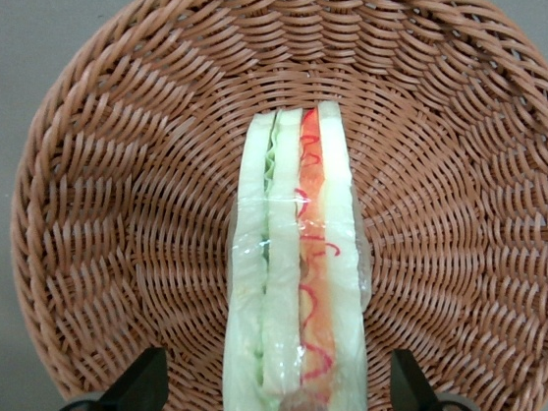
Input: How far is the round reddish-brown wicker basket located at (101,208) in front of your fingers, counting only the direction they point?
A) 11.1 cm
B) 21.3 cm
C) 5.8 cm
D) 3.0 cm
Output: C
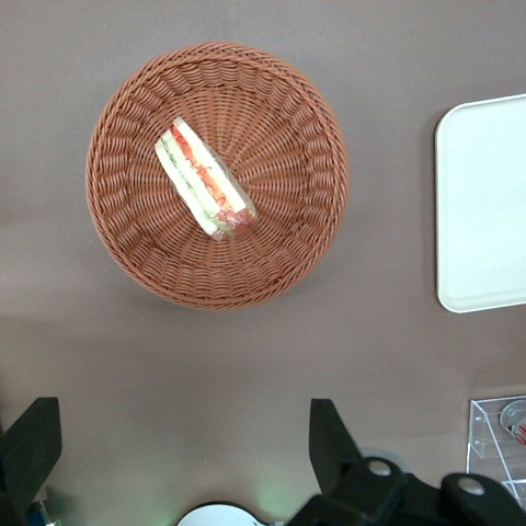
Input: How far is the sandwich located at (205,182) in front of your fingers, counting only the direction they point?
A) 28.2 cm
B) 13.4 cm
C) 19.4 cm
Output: A
